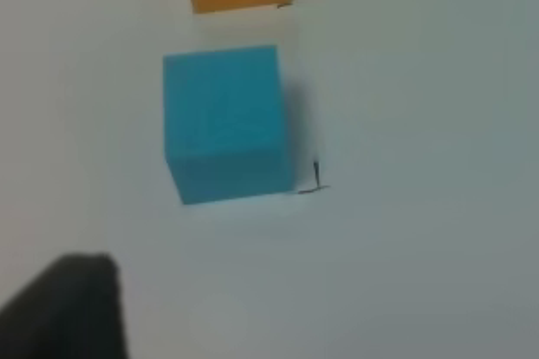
Input: need width of the blue cube
Measure in cm.
Output: 4.0
